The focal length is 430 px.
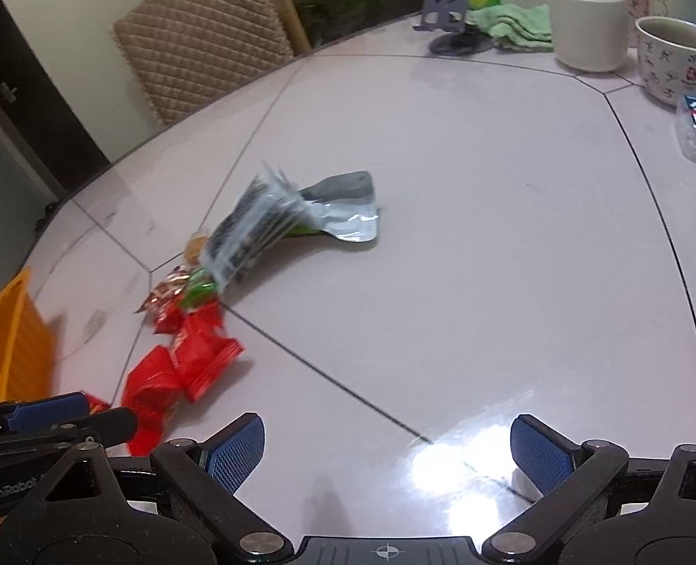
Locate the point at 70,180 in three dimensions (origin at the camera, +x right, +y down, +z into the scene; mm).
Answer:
(-2125, -812, 2708)

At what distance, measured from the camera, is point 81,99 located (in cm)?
115.1

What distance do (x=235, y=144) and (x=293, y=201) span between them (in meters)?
0.232

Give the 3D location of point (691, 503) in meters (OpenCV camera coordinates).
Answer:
(0.059, 0.038, 0.049)

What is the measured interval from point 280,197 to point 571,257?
0.185m

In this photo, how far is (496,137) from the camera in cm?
31.7

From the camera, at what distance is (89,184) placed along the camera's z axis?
59.2cm

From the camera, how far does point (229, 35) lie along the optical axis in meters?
0.993

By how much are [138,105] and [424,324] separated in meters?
1.426

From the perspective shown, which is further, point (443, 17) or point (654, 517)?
point (443, 17)

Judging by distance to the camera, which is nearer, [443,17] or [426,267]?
[426,267]

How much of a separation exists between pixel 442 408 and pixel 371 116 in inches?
11.70

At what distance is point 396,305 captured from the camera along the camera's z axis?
0.813 feet

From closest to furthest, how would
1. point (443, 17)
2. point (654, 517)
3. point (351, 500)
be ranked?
point (654, 517)
point (351, 500)
point (443, 17)

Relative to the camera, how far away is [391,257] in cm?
27.2

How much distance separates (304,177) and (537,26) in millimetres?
320

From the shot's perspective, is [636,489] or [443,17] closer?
[636,489]

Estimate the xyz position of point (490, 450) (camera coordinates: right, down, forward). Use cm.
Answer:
(6.5, 7.7, 17.9)

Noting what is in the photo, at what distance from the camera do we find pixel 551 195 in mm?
261

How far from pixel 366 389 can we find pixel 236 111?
17.58 inches

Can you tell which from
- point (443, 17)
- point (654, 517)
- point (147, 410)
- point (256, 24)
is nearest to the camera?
point (654, 517)

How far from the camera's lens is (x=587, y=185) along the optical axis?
25.6cm

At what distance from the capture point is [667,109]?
0.917ft
